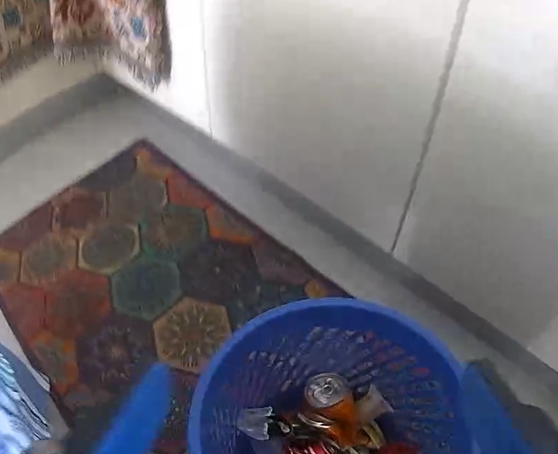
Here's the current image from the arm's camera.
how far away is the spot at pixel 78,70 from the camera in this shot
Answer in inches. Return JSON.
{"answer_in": 36.1}
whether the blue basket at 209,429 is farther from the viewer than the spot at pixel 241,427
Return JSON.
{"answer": false}
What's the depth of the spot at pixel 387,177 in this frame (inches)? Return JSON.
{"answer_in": 21.0}
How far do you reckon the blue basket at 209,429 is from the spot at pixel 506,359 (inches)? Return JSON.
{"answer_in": 19.0}
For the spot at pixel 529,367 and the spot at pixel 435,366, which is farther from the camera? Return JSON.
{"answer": "spot at pixel 529,367"}
